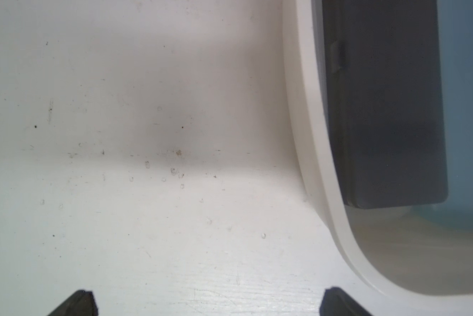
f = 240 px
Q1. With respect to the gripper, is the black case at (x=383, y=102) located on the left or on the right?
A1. right

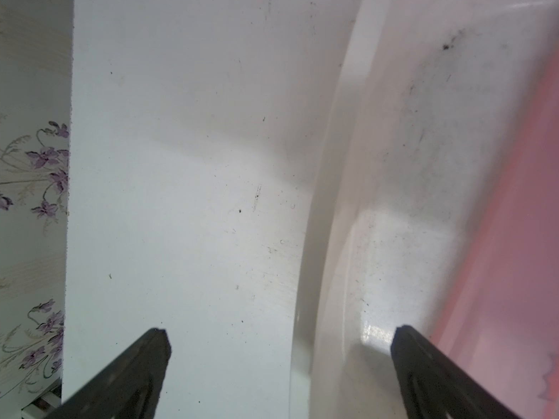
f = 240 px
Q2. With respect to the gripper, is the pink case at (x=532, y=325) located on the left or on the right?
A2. right

